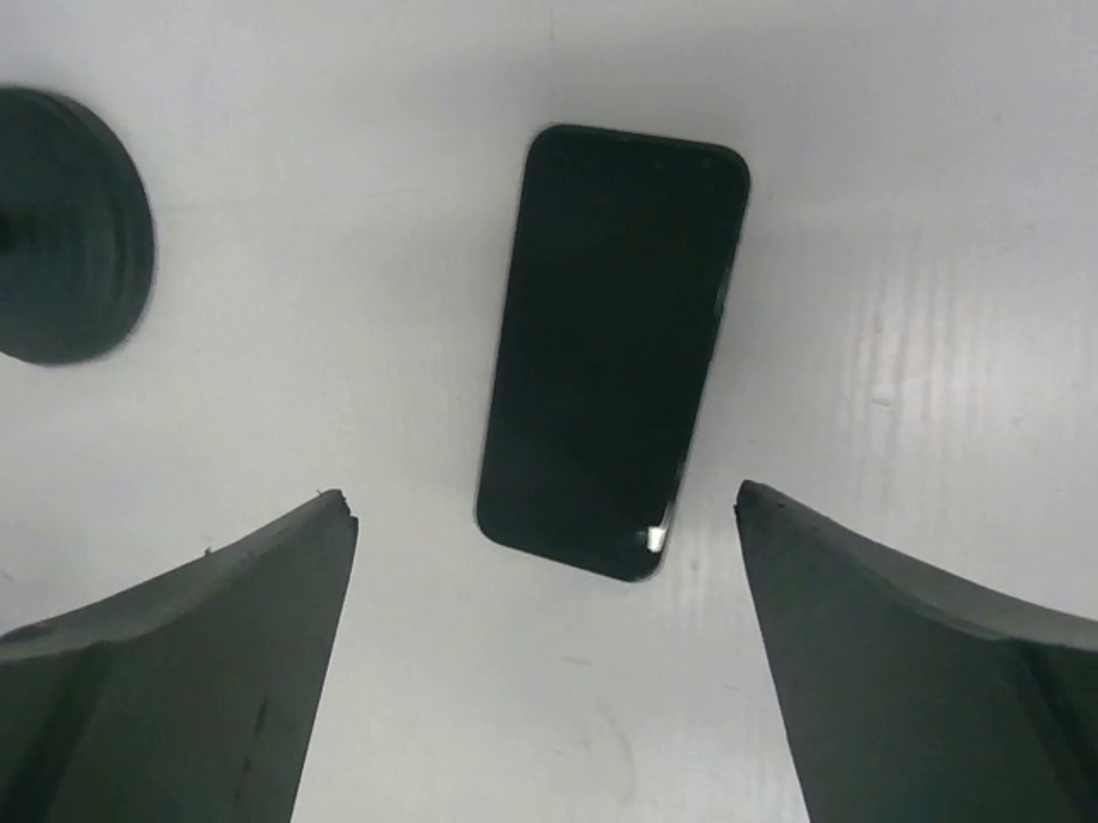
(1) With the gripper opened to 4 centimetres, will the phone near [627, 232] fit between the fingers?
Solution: No.
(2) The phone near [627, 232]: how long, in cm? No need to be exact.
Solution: 15 centimetres.
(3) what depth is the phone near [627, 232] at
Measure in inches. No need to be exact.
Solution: 8 inches.
